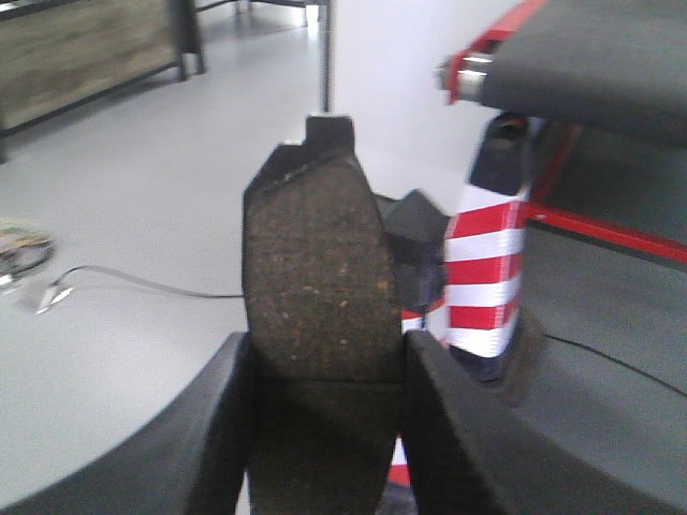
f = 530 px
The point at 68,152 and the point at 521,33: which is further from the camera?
point at 68,152
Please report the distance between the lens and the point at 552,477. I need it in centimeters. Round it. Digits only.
7
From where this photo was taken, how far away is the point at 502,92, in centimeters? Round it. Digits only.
94
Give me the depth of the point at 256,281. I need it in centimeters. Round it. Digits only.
14
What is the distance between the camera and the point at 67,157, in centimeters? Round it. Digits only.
233
